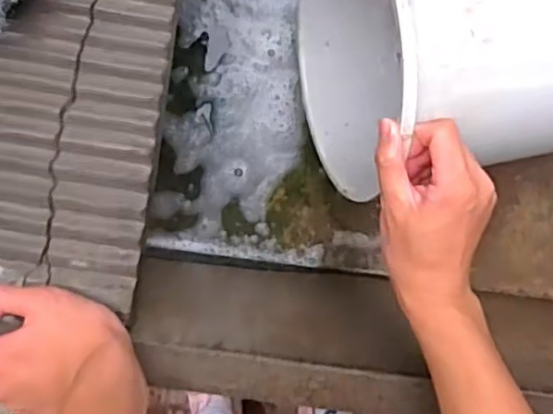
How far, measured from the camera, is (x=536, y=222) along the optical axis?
0.699 meters

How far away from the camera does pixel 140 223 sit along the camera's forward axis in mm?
488

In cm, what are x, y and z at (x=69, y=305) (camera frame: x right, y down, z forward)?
(-13.6, 6.3, 45.7)

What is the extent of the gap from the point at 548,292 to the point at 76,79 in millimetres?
514

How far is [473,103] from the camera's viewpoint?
1.487ft

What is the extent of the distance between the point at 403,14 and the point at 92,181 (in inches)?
9.57

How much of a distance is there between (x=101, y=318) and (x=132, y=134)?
0.127 meters

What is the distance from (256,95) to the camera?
26.26 inches

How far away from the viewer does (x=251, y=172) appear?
680 mm

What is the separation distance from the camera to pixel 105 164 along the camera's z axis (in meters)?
0.479

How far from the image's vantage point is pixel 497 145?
47.2 centimetres

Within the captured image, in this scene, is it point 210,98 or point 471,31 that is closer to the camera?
point 471,31

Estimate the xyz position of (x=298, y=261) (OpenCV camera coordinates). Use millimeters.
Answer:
(22, 52, 694)

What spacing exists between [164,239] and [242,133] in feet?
0.434

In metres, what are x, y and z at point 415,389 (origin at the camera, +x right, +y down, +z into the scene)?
(0.096, 0.124, 0.494)

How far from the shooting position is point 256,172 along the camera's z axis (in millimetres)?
680

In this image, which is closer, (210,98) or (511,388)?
(511,388)

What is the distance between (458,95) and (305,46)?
0.216 meters

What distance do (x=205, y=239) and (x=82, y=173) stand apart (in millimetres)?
225

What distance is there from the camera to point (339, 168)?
59.6 cm
